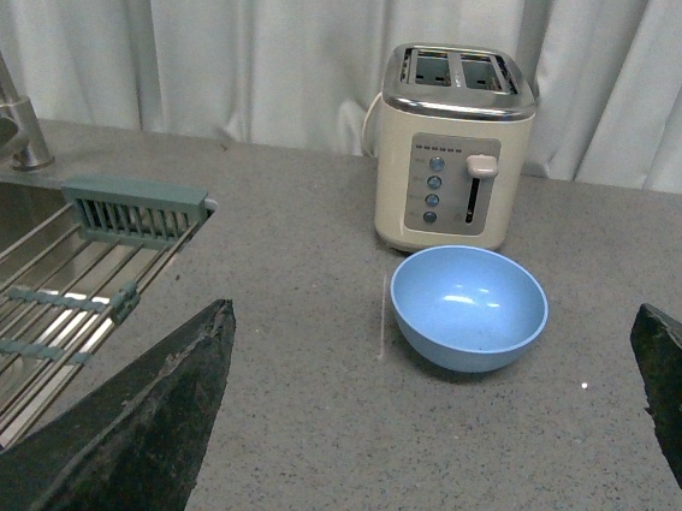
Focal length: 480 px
Q: If the robot turns its camera a little to the right, does the tap move toward the middle of the view?
A: no
Q: If the camera swivels sideways, in which direction, left or right, is the tap lost before it is ever centred?
A: right
